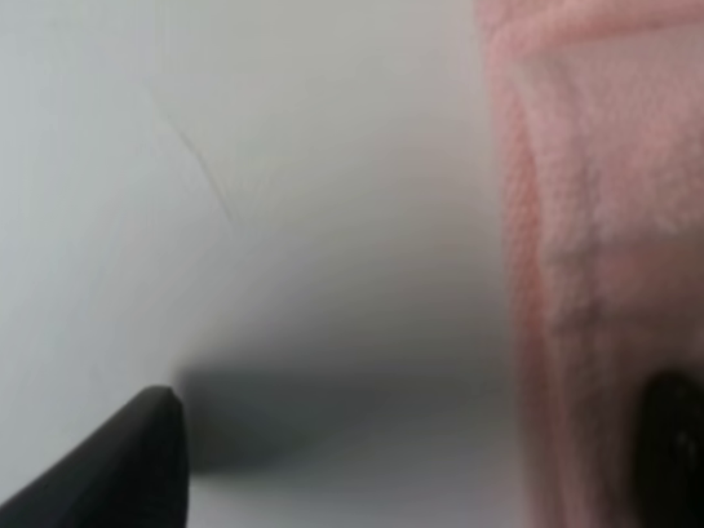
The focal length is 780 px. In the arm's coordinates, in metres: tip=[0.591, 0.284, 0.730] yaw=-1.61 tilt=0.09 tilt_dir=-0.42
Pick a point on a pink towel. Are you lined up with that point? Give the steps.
Pink towel: pixel (634, 23)
Where the gripper would land: (403, 413)
Offset right in the image ≈ 0.031 m
Offset up in the image ≈ 0.059 m
Image right, in the arm's axes = (cos(yaw), sin(yaw)) = (cos(-1.61), sin(-1.61)) = (-0.039, -0.999)
Image up, in the arm's axes = (-sin(yaw), cos(yaw)) = (0.999, -0.039)
Move = offset right × image right + offset up × image up = 0.031 × (-0.039, -0.999) + 0.059 × (0.999, -0.039) = (0.058, -0.033) m
Goal = tip + move = (0.591, 0.284) + (0.058, -0.033) = (0.649, 0.251) m
Length of the move = √(0.058² + (-0.033)²) = 0.067 m
Lined up (within 0.02 m)? 0.067 ≥ 0.02, so no
